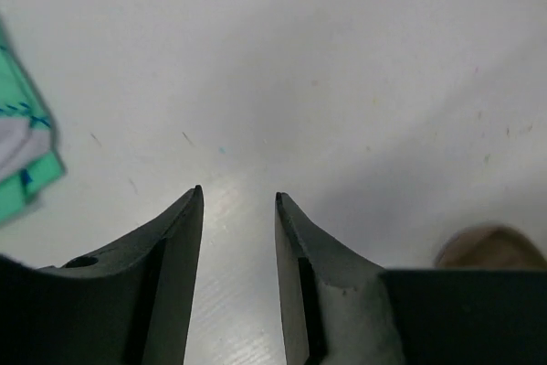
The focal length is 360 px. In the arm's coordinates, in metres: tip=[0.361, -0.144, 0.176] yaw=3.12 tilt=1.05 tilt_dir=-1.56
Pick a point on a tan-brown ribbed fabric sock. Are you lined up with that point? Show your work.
Tan-brown ribbed fabric sock: pixel (489, 247)
Where the gripper would land if it went straight down: (257, 208)
Error right in the image ~ 0.189 m
Error up in the image ~ -0.030 m
Image right, in the arm's axes = (cos(yaw), sin(yaw)) = (cos(3.12), sin(3.12)) = (-1.000, 0.022)
Image up, in the arm's axes = (-sin(yaw), cos(yaw)) = (-0.022, -1.000)
Move = error right * image right + error up * image up = 0.189 * (-1.000, 0.022) + (-0.030) * (-0.022, -1.000) = (-0.188, 0.034) m
Target = tip + move = (0.361, -0.144) + (-0.188, 0.034) = (0.173, -0.110) m
Length of the move = sqrt((-0.188)**2 + 0.034**2) = 0.191 m
Lined up (within 0.02 m)? 0.191 >= 0.02, so no
